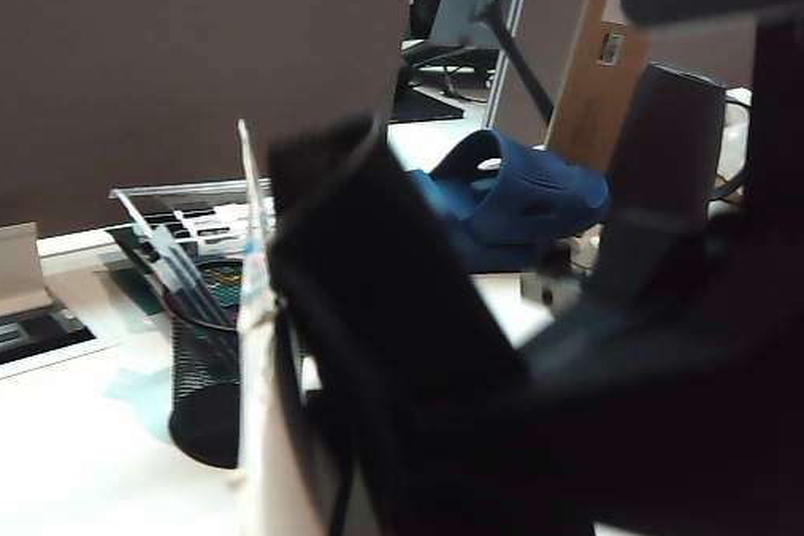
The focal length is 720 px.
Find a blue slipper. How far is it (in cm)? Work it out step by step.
Position in the image: (503, 210)
Edges: (479, 132), (546, 242)
Span in the image = sqrt((546 - 479)**2 + (242 - 132)**2) = 129 px
Actual span ~ 12.5 cm
Depth = focal length * actual span / span in the image = 720 * 12.5 / 129 = 69.8 cm
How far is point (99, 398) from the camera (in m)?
0.477
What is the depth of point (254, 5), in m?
0.638
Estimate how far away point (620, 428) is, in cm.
12.9
